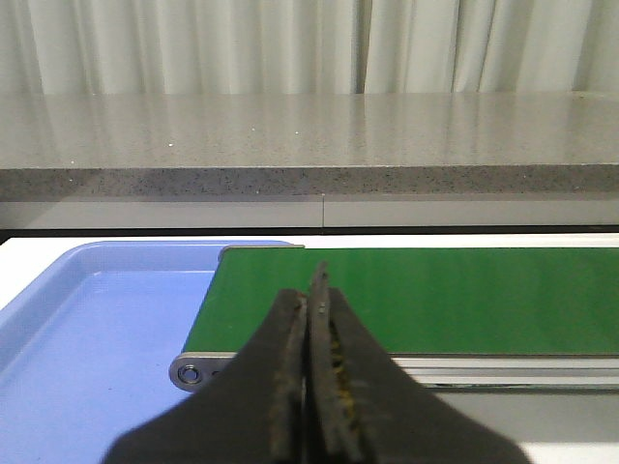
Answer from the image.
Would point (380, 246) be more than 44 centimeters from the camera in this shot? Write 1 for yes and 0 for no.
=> 1
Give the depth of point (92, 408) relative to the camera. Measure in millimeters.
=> 350 millimeters
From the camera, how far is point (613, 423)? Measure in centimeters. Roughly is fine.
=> 32 centimeters
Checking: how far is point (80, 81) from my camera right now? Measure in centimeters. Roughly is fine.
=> 116 centimeters
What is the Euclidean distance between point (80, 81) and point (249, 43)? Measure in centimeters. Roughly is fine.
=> 42 centimeters
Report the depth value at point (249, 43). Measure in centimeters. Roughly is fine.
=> 113 centimeters
